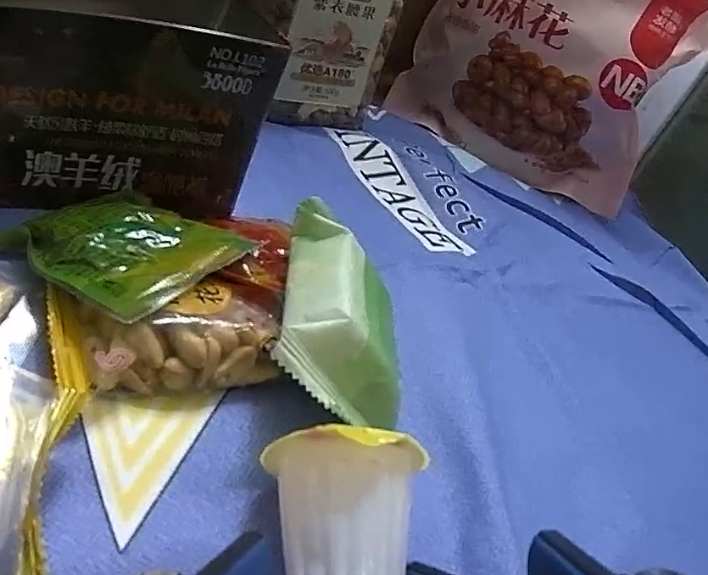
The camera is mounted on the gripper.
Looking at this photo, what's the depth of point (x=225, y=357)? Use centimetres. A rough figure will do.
20cm

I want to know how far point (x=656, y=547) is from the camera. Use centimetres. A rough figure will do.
23cm

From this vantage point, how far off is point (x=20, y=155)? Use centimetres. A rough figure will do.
22cm

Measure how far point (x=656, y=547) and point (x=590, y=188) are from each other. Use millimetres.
330mm

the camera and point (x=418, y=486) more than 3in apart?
yes

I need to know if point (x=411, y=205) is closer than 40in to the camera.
yes

